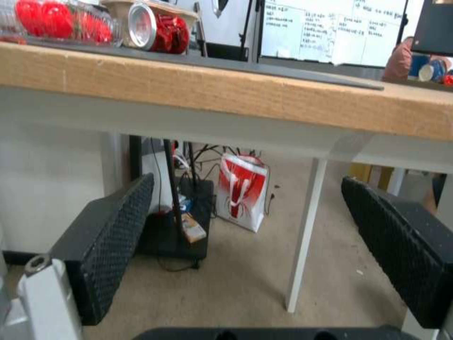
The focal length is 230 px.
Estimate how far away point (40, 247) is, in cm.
101.8
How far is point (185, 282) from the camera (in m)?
1.06
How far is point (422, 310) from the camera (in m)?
0.07
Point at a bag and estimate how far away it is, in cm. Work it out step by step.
Position in the image: (243, 176)
Edge pixels: (217, 190), (265, 195)
Apparent span = √((265 − 217)² + (195 − 190)²) = 48 px
Physical span ≈ 30.2 cm
Depth = focal length × physical span / apparent span = 230 × 30.2 / 48 = 144.7 cm
